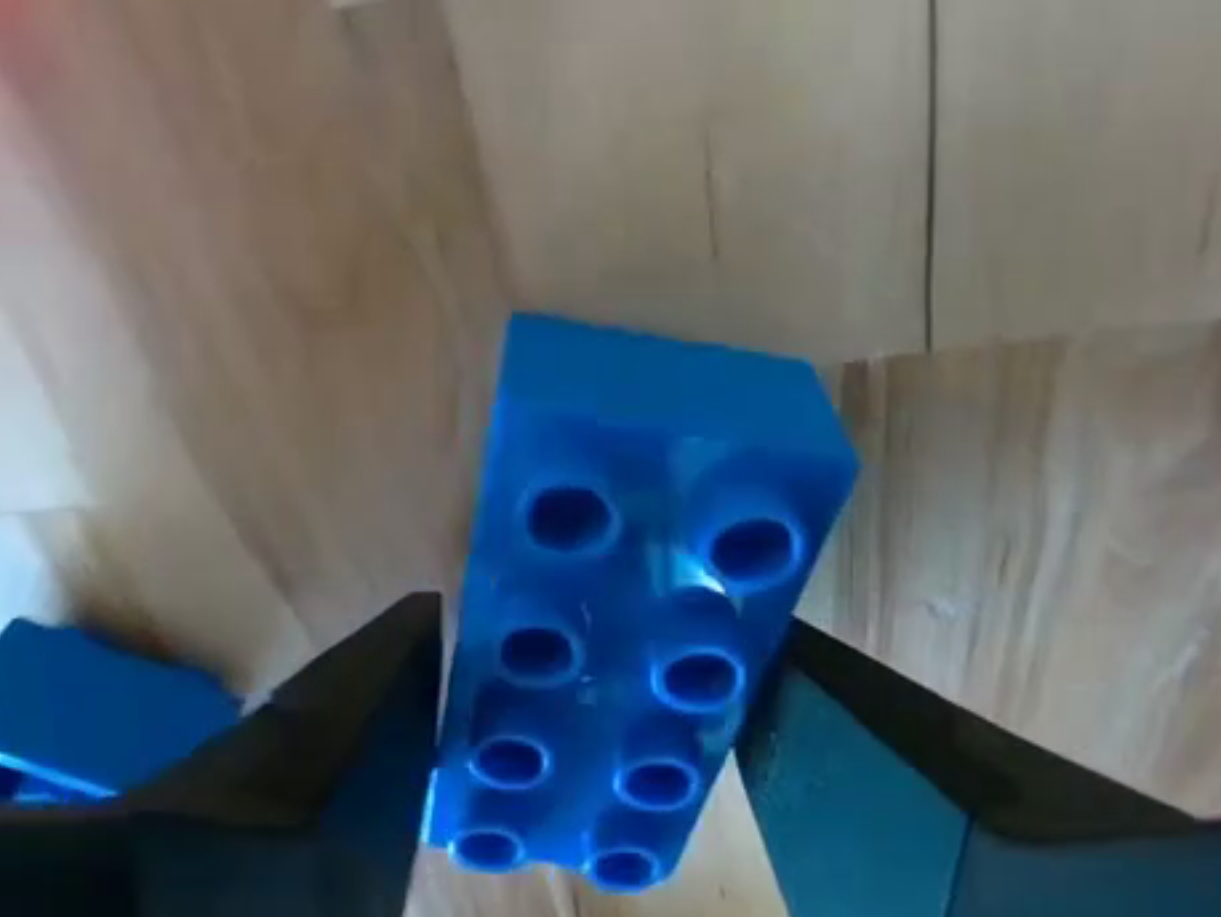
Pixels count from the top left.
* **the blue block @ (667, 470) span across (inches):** 1.2
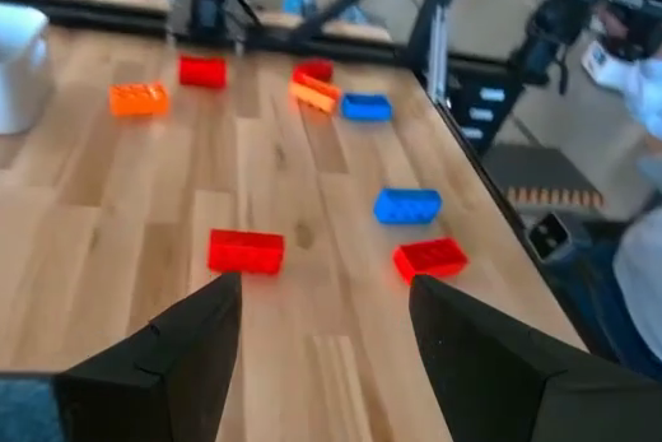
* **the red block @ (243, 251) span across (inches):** 1.4
